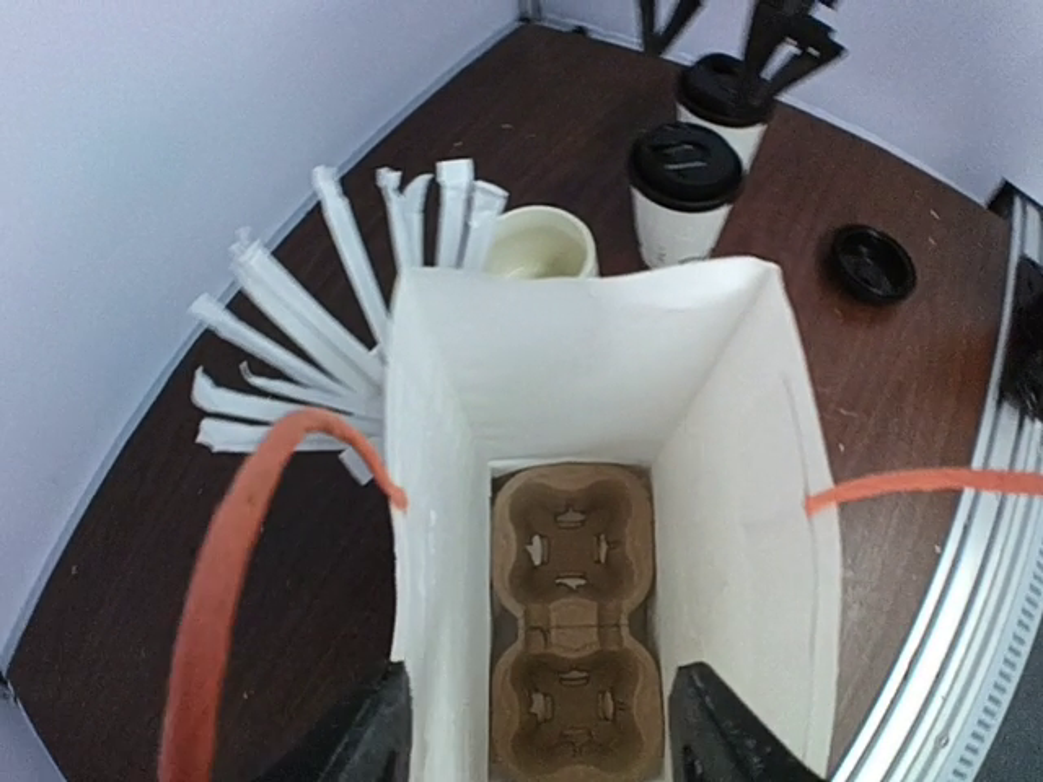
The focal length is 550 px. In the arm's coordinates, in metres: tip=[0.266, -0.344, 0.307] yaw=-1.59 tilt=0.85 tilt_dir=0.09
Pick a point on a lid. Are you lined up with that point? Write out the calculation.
Lid: at (686, 166)
Going straight down, the gripper lands at: (591, 653)
Error right in the image ≈ 0.085 m
Error up in the image ≈ 0.313 m
Image right, in the arm's axes = (cos(yaw), sin(yaw)) = (cos(-1.59), sin(-1.59)) = (-0.019, -1.000)
Image up, in the arm's axes = (-sin(yaw), cos(yaw)) = (1.000, -0.019)
Move = error right * image right + error up * image up = 0.085 * (-0.019, -1.000) + 0.313 * (1.000, -0.019) = (0.311, -0.091) m
Goal = tip + move = (0.266, -0.344) + (0.311, -0.091) = (0.577, -0.435) m
Length of the move = sqrt(0.311^2 + (-0.091)^2) = 0.324 m
Lined up (within 0.02 m)? 0.324 >= 0.02, so no
